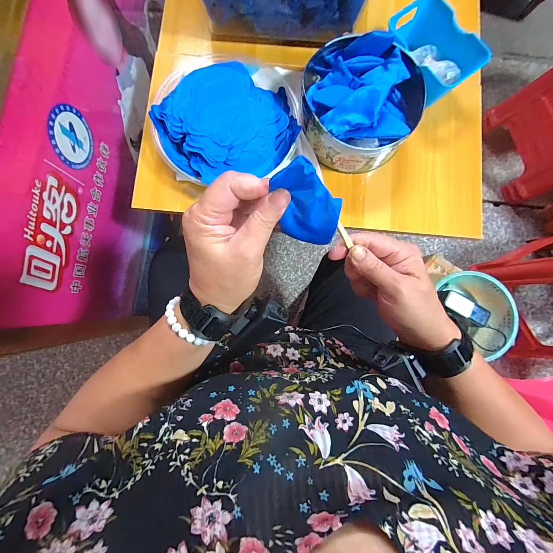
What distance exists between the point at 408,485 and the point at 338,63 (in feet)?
1.685

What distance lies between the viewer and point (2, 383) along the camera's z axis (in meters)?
0.841

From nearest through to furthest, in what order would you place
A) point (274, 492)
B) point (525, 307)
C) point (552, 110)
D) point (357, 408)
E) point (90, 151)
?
point (274, 492) < point (357, 408) < point (90, 151) < point (552, 110) < point (525, 307)

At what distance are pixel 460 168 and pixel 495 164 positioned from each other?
704 millimetres

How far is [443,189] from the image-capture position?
46.5cm

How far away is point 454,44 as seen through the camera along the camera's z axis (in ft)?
1.443

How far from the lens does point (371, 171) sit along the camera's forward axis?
46.5cm

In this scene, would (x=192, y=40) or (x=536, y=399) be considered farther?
(x=536, y=399)

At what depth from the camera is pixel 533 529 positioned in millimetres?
161

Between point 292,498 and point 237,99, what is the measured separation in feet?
1.608

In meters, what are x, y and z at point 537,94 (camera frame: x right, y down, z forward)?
(0.768, -0.536, 0.781)

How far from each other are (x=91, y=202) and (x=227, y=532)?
1.721ft

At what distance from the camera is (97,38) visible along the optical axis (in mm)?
435

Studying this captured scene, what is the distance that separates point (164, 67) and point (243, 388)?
0.558 meters

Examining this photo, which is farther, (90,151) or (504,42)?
(504,42)

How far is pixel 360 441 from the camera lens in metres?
0.196

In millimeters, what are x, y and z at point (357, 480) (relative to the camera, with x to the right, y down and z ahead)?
(55, 137, 179)

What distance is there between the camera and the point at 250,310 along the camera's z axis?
0.843ft

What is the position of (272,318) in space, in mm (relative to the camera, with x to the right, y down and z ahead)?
(-4, 40, 253)

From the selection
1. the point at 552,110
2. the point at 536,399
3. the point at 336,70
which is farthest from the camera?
the point at 552,110

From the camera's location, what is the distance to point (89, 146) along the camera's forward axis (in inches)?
17.71

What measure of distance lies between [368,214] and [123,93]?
0.527 m

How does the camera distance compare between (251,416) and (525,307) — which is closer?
(251,416)
